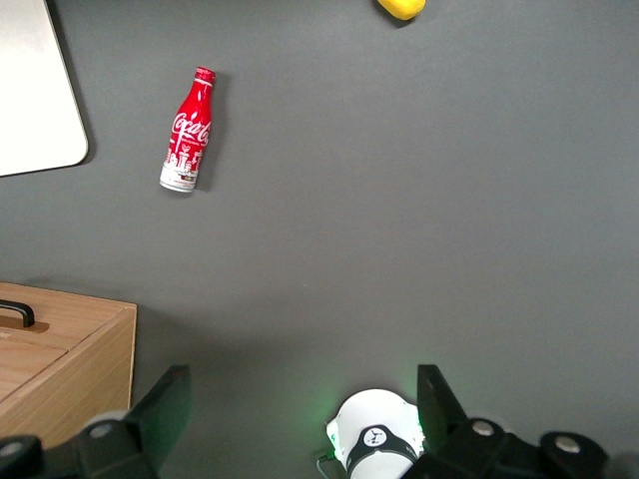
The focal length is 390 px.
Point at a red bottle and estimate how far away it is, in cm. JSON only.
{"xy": [187, 129], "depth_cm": 56.9}
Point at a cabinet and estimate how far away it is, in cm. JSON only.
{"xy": [61, 359], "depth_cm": 52.3}
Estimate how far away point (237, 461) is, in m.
0.768
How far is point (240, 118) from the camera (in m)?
0.611
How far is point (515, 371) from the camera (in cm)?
71.6
